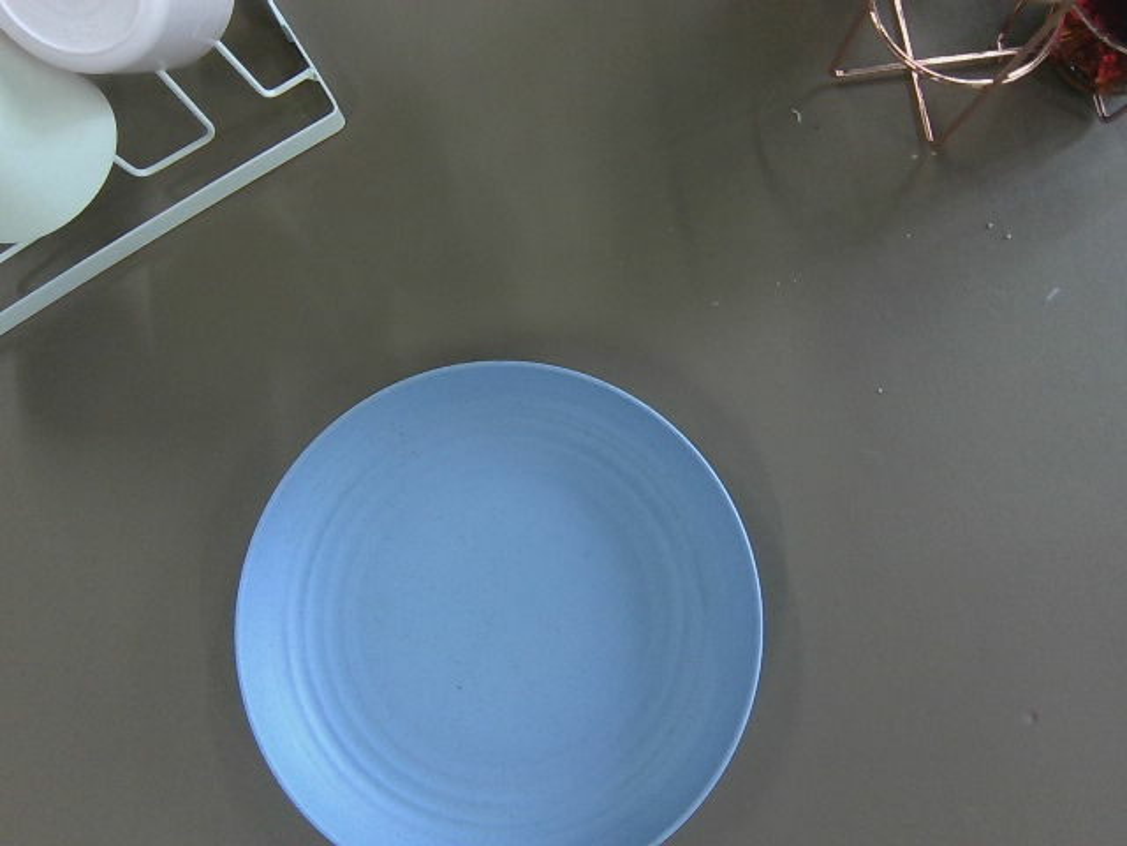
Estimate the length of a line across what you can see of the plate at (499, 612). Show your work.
Actual span ≈ 22.6 cm
Edge pixels: (236, 603), (759, 603)
Span in the image = 759 - 236 = 523 px
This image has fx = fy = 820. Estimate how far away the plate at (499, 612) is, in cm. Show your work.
Distance from the camera = focal length · actual span / span in the image = 820 · 22.6 / 523 = 35.4 cm
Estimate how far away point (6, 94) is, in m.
0.27
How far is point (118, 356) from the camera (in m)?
0.39
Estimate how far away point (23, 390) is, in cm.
39.0
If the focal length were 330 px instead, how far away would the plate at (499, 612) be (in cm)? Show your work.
Distance from the camera = focal length · actual span / span in the image = 330 · 22.6 / 523 = 14.3 cm
